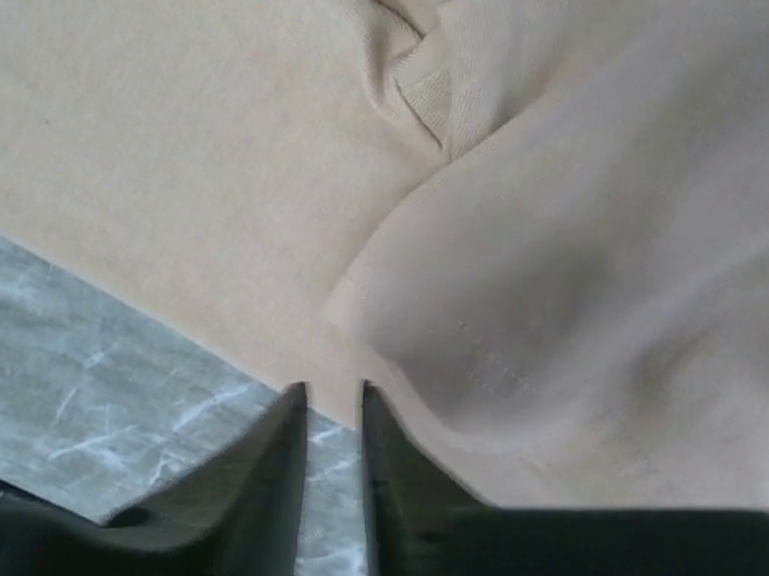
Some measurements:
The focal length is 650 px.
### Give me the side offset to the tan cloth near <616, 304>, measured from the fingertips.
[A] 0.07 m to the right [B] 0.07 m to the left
A

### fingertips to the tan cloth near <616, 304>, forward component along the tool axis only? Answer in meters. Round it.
0.03 m.

